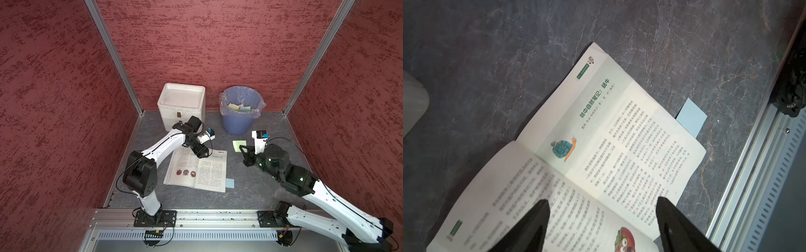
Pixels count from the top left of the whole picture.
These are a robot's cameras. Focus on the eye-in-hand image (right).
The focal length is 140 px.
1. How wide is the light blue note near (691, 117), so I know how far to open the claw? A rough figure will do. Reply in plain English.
Best guess: 5 centimeters.
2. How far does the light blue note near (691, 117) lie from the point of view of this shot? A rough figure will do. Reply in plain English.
25 centimeters.
